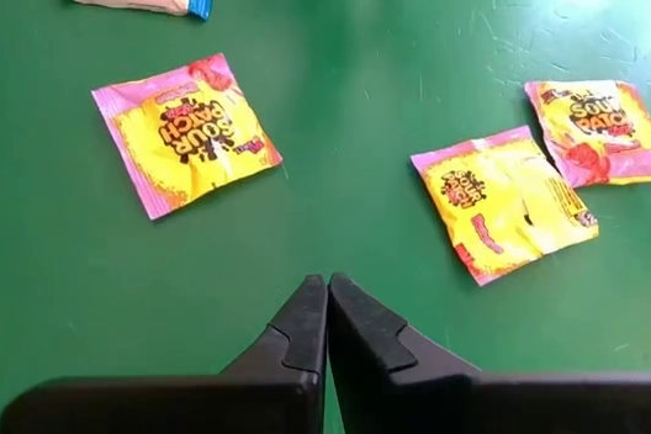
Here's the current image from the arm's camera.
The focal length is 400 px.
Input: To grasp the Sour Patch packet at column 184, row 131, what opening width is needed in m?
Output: About 0.08 m
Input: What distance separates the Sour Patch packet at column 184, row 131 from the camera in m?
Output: About 0.21 m
